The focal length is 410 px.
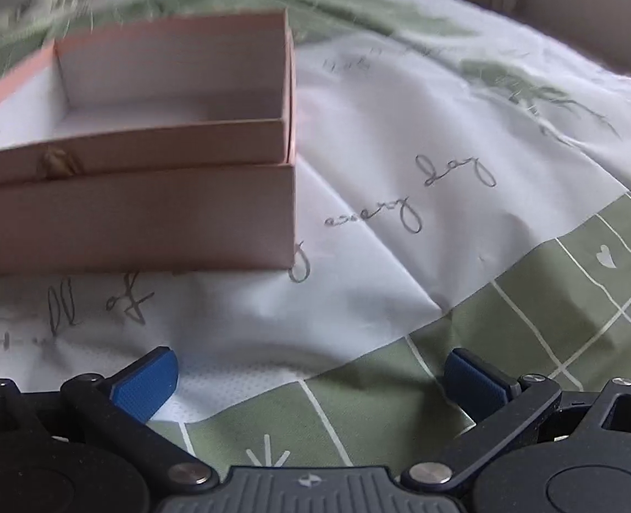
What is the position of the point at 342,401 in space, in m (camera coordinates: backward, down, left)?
(-0.135, 0.050, -0.009)

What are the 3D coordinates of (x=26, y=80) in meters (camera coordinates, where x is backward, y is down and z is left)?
(-0.220, -0.127, 0.206)

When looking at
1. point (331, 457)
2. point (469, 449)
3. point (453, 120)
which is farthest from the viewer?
point (453, 120)

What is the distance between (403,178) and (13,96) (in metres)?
0.26

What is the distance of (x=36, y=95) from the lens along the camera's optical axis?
0.778ft

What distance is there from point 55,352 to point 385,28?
448mm

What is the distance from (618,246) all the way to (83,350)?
0.26 m

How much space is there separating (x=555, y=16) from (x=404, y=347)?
5.252 ft

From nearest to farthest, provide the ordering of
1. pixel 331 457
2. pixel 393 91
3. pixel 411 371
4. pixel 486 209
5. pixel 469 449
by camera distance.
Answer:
pixel 469 449 → pixel 331 457 → pixel 411 371 → pixel 486 209 → pixel 393 91

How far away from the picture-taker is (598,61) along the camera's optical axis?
3.013 feet

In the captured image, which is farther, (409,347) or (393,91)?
(393,91)

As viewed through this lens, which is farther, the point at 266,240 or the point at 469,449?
the point at 266,240

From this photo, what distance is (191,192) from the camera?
0.14 meters

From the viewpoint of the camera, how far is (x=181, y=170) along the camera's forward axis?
0.14 metres

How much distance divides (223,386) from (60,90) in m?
0.29

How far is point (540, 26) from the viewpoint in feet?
3.85

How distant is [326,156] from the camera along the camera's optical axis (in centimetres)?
22.7

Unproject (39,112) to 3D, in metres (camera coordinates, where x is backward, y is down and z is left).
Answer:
(-0.247, -0.110, 0.210)

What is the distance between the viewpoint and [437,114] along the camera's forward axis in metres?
0.25

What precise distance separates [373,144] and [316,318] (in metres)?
0.12

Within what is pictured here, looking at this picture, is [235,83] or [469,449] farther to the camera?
[235,83]

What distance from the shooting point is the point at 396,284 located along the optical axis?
0.16 m

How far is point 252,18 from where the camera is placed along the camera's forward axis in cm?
26.0
